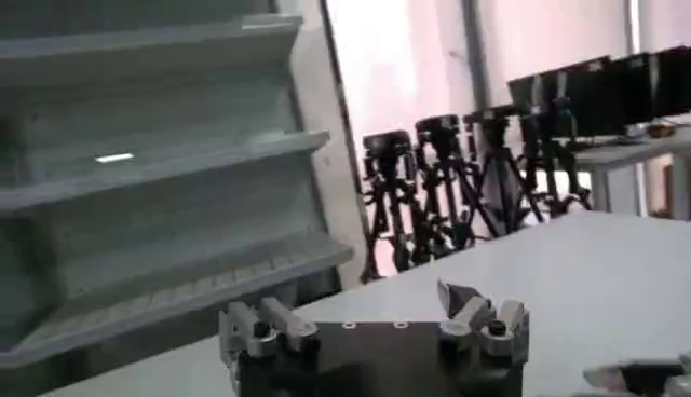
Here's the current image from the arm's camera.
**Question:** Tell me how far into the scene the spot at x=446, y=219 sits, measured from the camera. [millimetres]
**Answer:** Around 1385mm

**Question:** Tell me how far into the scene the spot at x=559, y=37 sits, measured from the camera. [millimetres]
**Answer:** Around 2110mm

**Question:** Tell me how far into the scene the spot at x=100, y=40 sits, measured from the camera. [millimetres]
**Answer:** Around 884mm

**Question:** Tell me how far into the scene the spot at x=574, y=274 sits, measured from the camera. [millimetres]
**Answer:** Around 526mm

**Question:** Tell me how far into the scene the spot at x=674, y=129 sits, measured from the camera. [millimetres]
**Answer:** Around 1751mm

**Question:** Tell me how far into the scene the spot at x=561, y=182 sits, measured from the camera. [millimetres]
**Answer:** Around 1572mm

